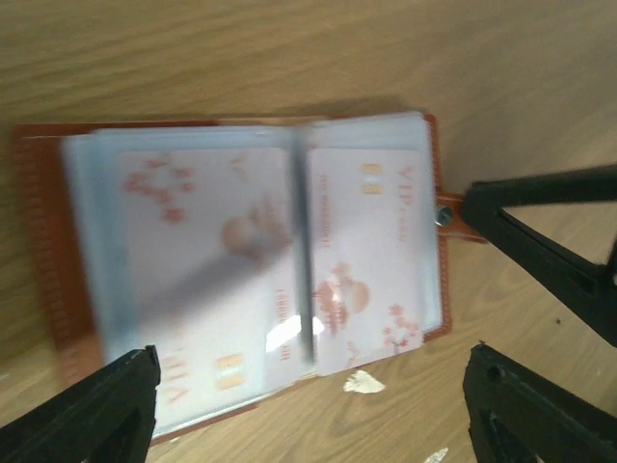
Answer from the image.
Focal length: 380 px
The spot at pixel x=97, y=85 is how far from the camera? Measure in inches.
It's 4.4 inches away.

What's the 3D distance the spot at pixel x=418, y=72 to the spot at pixel x=42, y=95? Measure in inches.
Best guess: 5.7 inches.

What's the z-distance of the spot at pixel x=42, y=95 from the camera? Measure in inches.
The camera is 4.1 inches from the spot at pixel x=42, y=95.

How far does the spot at pixel x=203, y=36 lie from the point of view of this shot? Measure in inches.
Somewhere near 4.9 inches.

The spot at pixel x=187, y=142 is how far from the camera? Measure in inches.
Around 4.5 inches.

The spot at pixel x=124, y=262 — depth? Measure in inches.
Depth: 4.3 inches.

